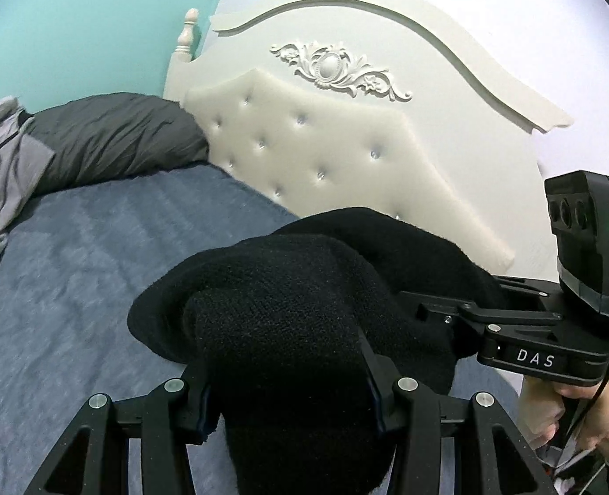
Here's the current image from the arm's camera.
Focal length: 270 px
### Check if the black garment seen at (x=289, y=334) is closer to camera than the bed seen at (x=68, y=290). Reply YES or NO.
YES

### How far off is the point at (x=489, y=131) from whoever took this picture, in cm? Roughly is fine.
37 centimetres

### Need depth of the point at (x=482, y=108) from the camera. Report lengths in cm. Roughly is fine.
37 centimetres

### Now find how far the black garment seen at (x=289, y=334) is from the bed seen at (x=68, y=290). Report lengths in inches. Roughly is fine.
18 inches

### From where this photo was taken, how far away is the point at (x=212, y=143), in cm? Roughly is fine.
77 centimetres

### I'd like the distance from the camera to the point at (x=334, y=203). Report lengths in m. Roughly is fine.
0.59 metres

